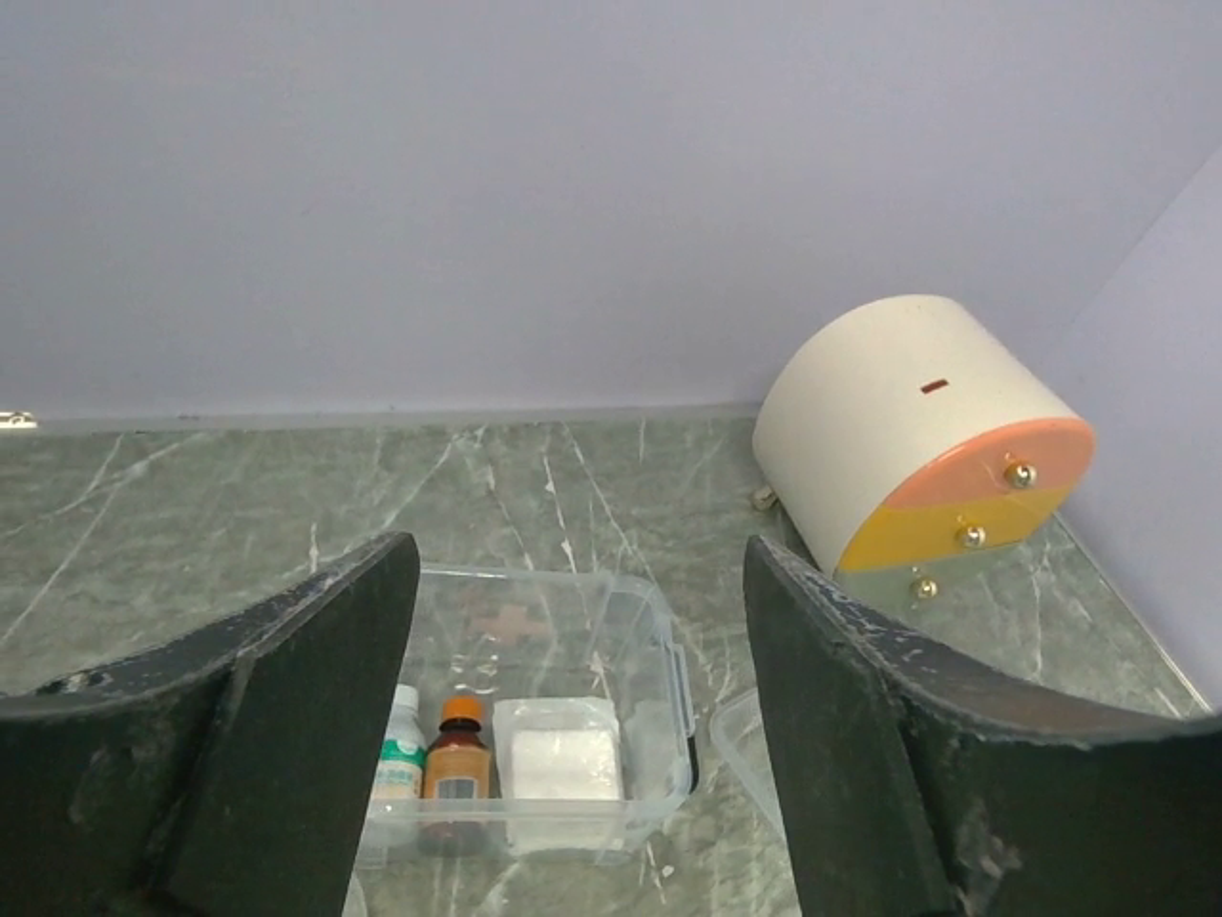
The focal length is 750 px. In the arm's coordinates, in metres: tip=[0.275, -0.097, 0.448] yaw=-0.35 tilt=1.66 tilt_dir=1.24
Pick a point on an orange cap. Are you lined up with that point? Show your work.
Orange cap: pixel (461, 707)
Where the gripper would land, going straight down: below the image
Error right in the image ≈ -0.025 m
Error up in the image ≈ 0.162 m
Image right, in the arm's axes = (cos(yaw), sin(yaw)) = (cos(-0.35), sin(-0.35)) = (0.939, -0.343)
Image up, in the arm's axes = (-sin(yaw), cos(yaw)) = (0.343, 0.939)
Move = error right × image right + error up × image up = -0.025 × (0.939, -0.343) + 0.162 × (0.343, 0.939) = (0.032, 0.161) m
Goal = tip + move = (0.275, -0.097) + (0.032, 0.161) = (0.307, 0.064) m
Length of the move = √(0.032² + 0.161²) = 0.164 m
Lined up (within 0.02 m)? 0.164 ≥ 0.02, so no
